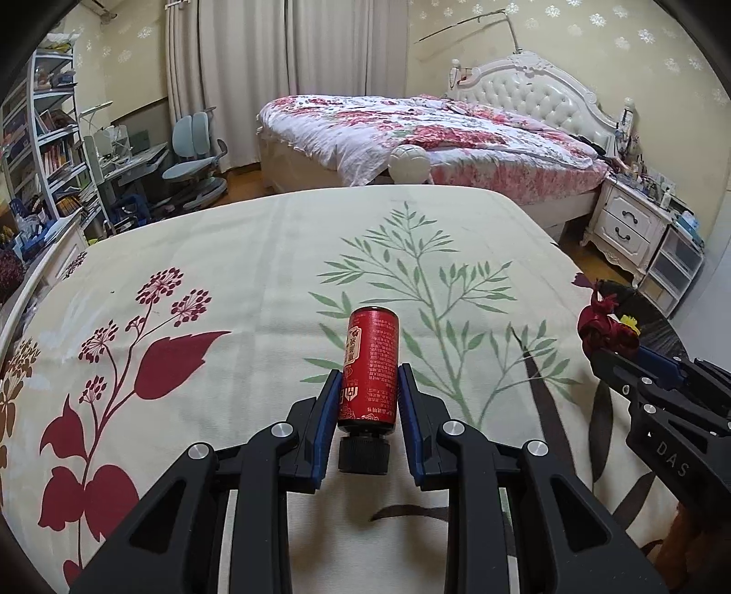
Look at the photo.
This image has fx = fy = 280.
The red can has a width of 0.021 m.
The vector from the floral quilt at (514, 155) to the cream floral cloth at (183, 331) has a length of 0.989 m.
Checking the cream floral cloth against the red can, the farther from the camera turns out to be the cream floral cloth.
